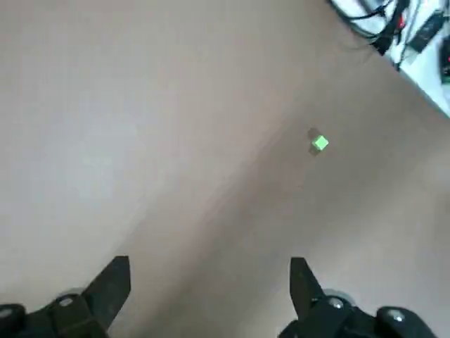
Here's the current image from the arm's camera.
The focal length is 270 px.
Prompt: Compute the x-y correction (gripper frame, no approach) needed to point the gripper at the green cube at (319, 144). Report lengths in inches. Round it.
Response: The in-plane displacement from the gripper axis to the green cube at (319, 144) amounts to 7 inches to the right and 2 inches up.

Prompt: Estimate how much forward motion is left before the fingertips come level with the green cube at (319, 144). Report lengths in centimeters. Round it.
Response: Measured along the approach axis, the fingertips are short of the green cube at (319, 144) by 39 centimeters.

